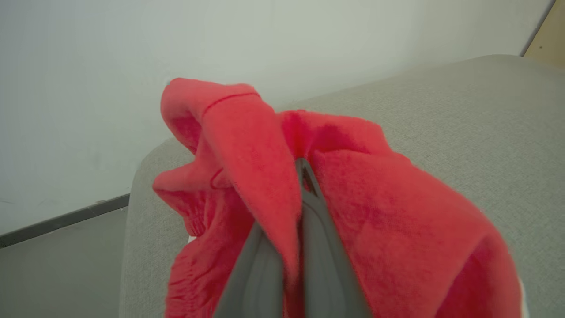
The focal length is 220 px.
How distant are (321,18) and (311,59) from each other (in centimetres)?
9.7

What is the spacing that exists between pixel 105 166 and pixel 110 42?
33.1cm

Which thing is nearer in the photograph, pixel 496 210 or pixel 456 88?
pixel 496 210

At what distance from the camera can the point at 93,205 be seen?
0.662 m

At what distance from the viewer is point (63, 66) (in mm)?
422

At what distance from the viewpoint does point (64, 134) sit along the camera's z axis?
0.504 m

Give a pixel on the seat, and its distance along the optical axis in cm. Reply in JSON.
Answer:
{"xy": [463, 110], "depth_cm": 34.9}

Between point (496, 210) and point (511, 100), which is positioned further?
point (511, 100)

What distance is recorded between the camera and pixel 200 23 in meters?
0.461

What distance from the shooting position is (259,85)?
59.9cm

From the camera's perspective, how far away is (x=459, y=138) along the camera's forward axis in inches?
11.88

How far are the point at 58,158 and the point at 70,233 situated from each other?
32.1 cm

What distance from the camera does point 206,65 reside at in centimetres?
52.1

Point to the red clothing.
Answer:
(366, 198)

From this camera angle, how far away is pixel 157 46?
461mm

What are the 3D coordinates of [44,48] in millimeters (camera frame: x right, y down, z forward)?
(-464, -247, 392)

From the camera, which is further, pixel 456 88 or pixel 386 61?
pixel 386 61

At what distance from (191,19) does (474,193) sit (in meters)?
0.579

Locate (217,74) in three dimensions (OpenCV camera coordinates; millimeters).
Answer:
(-164, -256, 544)
